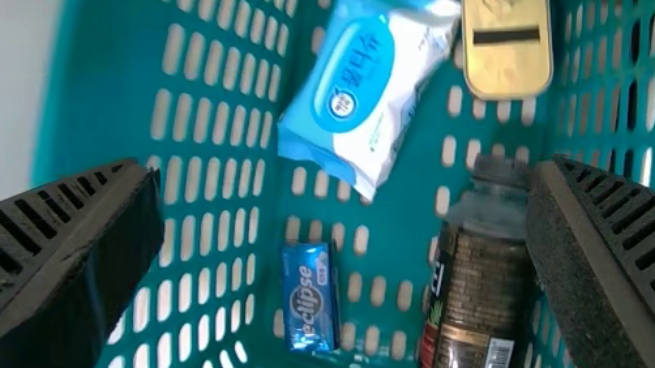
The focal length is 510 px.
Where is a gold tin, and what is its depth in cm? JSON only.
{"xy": [506, 64], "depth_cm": 32.6}
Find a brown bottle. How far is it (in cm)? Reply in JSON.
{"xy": [475, 332], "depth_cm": 30.1}
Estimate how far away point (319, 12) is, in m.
0.39
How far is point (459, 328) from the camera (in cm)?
30.3
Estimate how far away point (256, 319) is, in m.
0.37
